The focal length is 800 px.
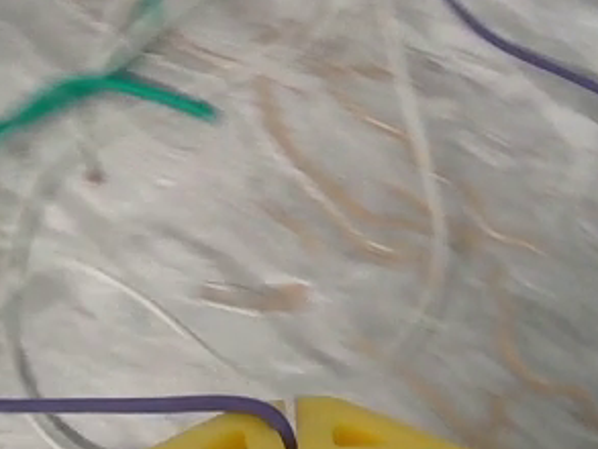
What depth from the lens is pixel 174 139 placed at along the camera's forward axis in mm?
184

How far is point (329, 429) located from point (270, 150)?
3.90 inches

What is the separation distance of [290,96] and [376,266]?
0.04 metres

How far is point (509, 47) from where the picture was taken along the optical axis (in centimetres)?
16.8

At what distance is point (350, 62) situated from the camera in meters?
0.18

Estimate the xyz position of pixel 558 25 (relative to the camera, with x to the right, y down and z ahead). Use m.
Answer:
(0.055, -0.042, 0.166)

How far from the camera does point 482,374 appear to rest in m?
0.15

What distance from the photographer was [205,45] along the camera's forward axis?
7.40 inches

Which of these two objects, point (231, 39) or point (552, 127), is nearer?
point (552, 127)

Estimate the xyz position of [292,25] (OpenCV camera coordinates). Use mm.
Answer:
(-1, -47, 183)

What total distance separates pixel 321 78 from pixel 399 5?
24 mm

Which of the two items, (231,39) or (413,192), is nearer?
(413,192)

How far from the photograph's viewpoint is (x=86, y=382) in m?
0.17

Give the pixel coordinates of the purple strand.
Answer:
[592, 82]

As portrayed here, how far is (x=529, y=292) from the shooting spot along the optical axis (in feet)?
0.51

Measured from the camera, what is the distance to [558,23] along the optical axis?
166mm

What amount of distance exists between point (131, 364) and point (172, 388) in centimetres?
1.1
